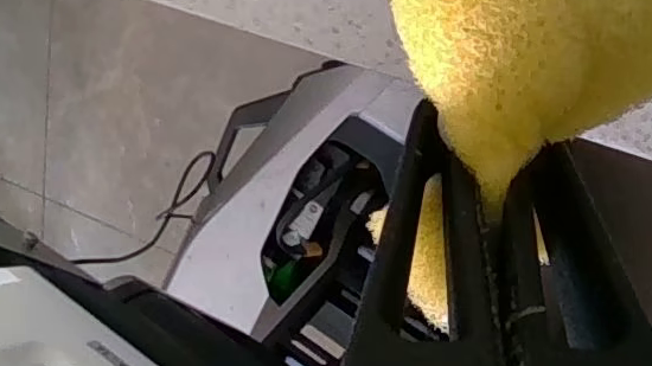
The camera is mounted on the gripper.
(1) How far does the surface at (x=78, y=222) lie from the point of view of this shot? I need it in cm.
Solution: 171.5 cm.
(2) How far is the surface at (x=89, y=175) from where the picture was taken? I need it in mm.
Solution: 1661 mm.
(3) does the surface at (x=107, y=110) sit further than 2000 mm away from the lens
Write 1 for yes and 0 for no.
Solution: 0
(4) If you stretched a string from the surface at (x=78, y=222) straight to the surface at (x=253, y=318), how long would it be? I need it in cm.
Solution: 64.9 cm.
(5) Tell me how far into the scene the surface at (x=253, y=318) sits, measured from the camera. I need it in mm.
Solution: 1234 mm.
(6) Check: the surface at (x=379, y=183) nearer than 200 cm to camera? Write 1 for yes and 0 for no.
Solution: 1
